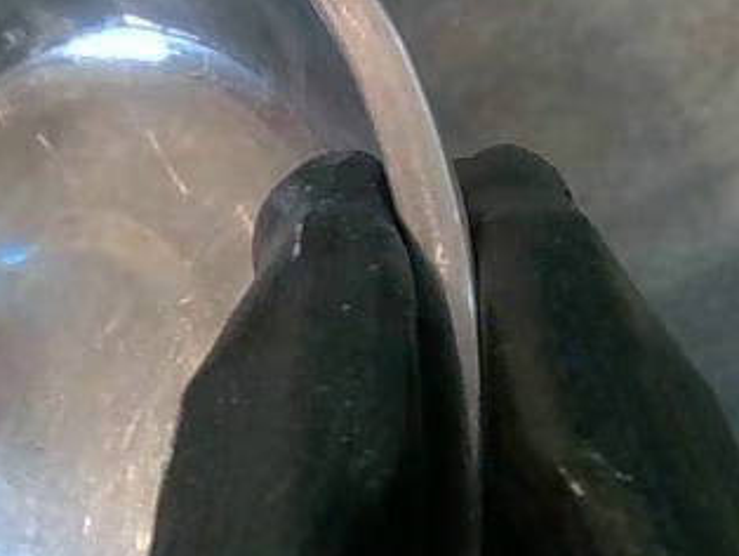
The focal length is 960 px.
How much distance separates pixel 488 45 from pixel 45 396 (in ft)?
0.286

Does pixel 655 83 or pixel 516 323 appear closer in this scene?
pixel 516 323

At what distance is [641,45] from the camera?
11.9 cm

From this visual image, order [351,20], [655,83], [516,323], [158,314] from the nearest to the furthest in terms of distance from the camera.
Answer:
1. [516,323]
2. [351,20]
3. [655,83]
4. [158,314]

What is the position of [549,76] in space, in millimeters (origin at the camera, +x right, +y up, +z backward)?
(24, 27, -125)

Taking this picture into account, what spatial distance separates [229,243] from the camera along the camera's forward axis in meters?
0.138

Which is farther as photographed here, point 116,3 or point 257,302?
point 116,3

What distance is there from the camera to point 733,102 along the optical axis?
11.0 centimetres

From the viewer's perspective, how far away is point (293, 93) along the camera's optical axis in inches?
5.35

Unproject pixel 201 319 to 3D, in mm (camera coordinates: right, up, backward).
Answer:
(-24, -6, -137)

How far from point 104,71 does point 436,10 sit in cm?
5.9

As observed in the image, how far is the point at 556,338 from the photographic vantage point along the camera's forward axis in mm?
64

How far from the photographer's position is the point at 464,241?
0.076 m

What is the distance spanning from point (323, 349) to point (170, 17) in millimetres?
98

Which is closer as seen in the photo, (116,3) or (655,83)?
(655,83)

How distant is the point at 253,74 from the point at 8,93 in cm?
5.4

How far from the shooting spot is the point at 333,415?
6.0 cm

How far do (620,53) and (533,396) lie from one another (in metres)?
0.072

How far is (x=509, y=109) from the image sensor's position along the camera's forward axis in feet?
0.417

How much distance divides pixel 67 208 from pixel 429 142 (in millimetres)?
96

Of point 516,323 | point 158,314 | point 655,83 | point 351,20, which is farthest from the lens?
point 158,314

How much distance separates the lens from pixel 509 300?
2.70 inches

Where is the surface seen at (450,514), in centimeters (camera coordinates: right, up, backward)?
(0.6, -1.6, -6.9)
